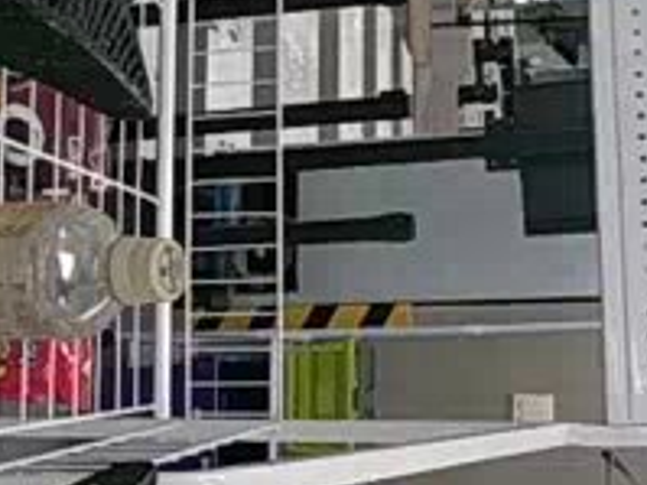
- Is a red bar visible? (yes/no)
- no
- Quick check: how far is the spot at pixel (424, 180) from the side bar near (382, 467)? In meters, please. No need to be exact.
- approximately 2.0 m
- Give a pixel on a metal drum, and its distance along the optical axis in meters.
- I can't see the metal drum here.
